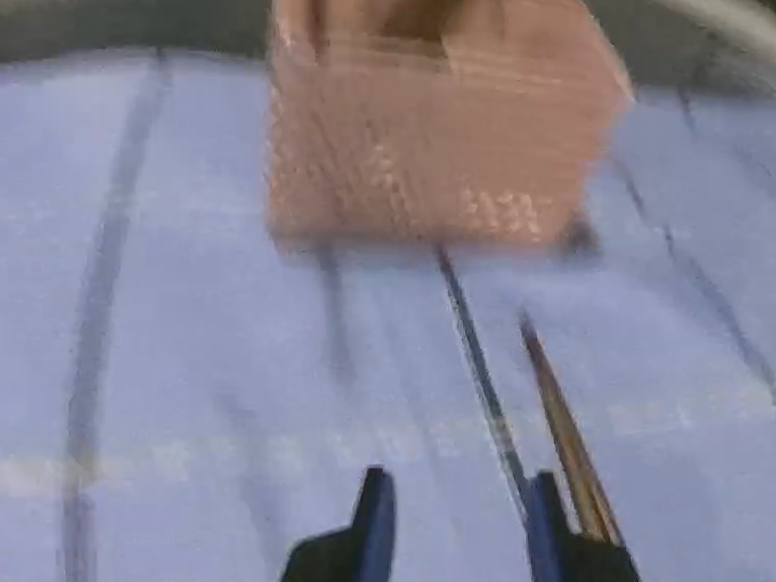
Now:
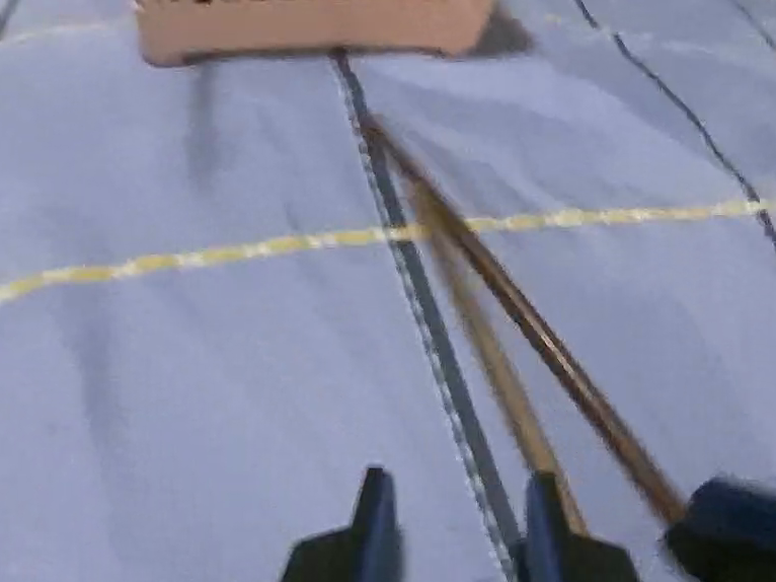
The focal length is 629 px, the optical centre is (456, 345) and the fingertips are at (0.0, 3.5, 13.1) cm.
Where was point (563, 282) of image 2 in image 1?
[621, 464]
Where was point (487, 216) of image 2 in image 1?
[564, 407]
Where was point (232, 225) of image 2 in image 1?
[363, 414]
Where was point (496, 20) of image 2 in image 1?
[572, 226]
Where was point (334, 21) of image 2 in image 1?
[440, 228]
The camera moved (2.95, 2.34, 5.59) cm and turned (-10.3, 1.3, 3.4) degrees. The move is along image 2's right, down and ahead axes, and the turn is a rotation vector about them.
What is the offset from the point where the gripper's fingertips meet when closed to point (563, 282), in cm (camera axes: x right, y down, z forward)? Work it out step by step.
Match in image 1: (621, 464)
Lens distortion: too large to triangulate
Depth by eye ≈ 20.1 cm
Right of the camera = (x - centre x) · depth / focal length = (563 - 456) · 20.1 / 629 = 3.4 cm
Down from the camera = (y - centre y) · depth / focal length = (282 - 345) · 20.1 / 629 = -2.0 cm
Offset = (right, down, depth) - fingertips = (3.4, -2.0, 20.1) - (0.0, 3.5, 13.1) = (3.4, -5.5, 7.0) cm
Between the fingers? no
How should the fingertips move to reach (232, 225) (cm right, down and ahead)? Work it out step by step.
Match in image 1: (363, 414)
Lens distortion: too large to triangulate
Depth by eye ≈ 18.1 cm
Right of the camera ≈ -6.8 cm
Down from the camera ≈ -3.6 cm
Offset = (right, down, depth) - fingertips = (-6.8, -3.6, 18.1) - (0.0, 3.5, 13.1) = (-6.8, -7.1, 5.0) cm
Between the fingers? no
